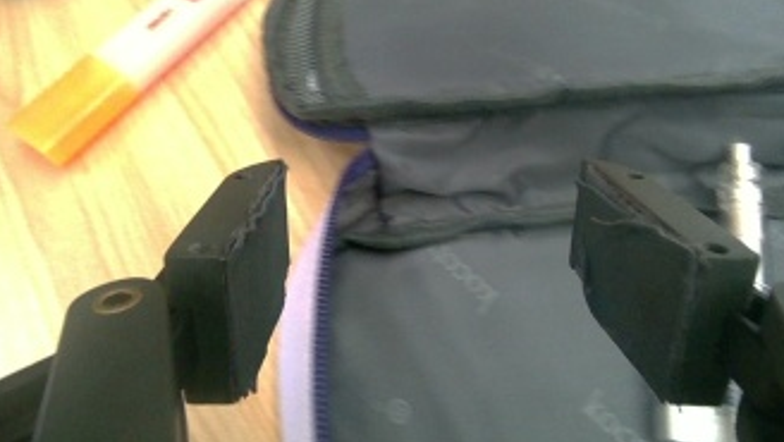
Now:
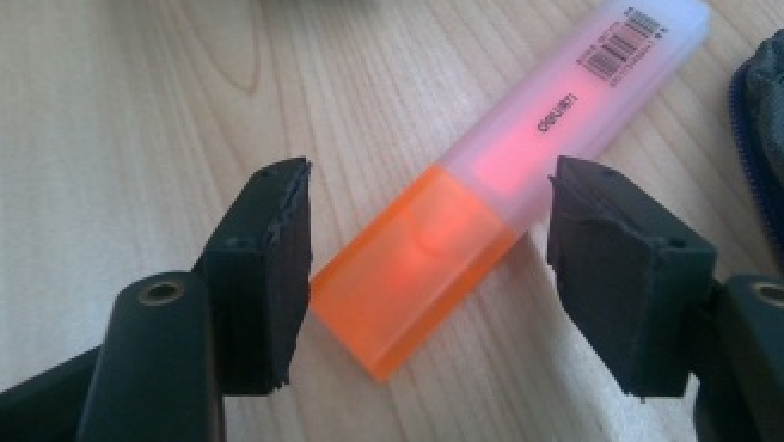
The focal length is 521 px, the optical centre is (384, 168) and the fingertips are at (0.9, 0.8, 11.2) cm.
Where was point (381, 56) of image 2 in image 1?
[80, 7]
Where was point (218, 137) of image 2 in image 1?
out of view
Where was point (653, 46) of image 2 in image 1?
out of view
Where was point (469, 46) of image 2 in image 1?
out of view
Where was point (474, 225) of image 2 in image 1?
[106, 80]
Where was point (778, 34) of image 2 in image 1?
out of view
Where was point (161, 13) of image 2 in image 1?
out of view
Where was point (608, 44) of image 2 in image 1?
out of view
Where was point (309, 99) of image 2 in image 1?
[32, 36]
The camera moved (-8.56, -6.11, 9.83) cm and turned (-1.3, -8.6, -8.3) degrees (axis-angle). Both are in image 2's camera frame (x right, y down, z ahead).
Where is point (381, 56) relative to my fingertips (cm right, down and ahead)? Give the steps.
Match in image 1: (80, 7)
Lens distortion: small
Corrected for the turn = (80, 7) rotated by (1.3, 8.6, 8.3) degrees = (200, -29)
Disparity in x = 200 - 381 = -181 px
Pixels from centre = 200 - 384 = -184 px
Depth = (focal length * move right - pixels from centre * move ahead) / disparity = (521 * (-8.56) - (-184) * 9.83) / (-181) = (-4459.76 - (-1808.72)) / (-181) = -2651.04 / (-181) = 14.6 cm
Right of the camera = (x - centre x) * depth / focal length = (381 - 384) * 14.6 / 521 = -0.1 cm
Down from the camera = (y - centre y) * depth / focal length = (56 - 168) * 14.6 / 521 = -3.1 cm
Offset = (right, down, depth) - fingertips = (-0.1, -3.1, 14.6) - (0.9, 0.8, 11.2) = (-1.0, -3.9, 3.4) cm
Between the fingers? no
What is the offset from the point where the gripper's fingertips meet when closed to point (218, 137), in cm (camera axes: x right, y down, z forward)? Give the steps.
Match in image 1: out of view, so can't triangulate
Estimated depth ≈ 13.4 cm
Right of the camera = (x - centre x) * depth / focal length = (218 - 384) * 13.4 / 521 = -4.3 cm
Down from the camera = (y - centre y) * depth / focal length = (137 - 168) * 13.4 / 521 = -0.8 cm
Offset = (right, down, depth) - fingertips = (-4.3, -0.8, 13.4) - (0.9, 0.8, 11.2) = (-5.2, -1.6, 2.2) cm
Between the fingers? no
